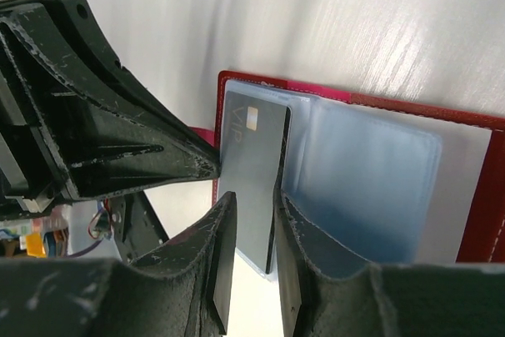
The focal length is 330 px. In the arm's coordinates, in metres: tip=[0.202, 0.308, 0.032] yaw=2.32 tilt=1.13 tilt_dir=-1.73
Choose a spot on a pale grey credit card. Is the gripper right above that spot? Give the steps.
Pale grey credit card: pixel (253, 125)
Going straight down, the gripper lands at: (273, 195)
Gap right in the picture ≈ -0.016 m
Gap up in the picture ≈ 0.033 m
Picture right, in the arm's axes = (cos(yaw), sin(yaw)) = (cos(2.32), sin(2.32)) = (-0.681, 0.732)
Picture up, in the arm's axes = (-sin(yaw), cos(yaw)) = (-0.732, -0.681)
Move = gap right × picture right + gap up × picture up = -0.016 × (-0.681, 0.732) + 0.033 × (-0.732, -0.681) = (-0.013, -0.034) m
Goal = tip + move = (0.202, 0.308) + (-0.013, -0.034) = (0.189, 0.274) m
Distance to move = √((-0.013)² + (-0.034)²) = 0.036 m
Lined up (within 0.02 m)? 0.036 ≥ 0.02, so no
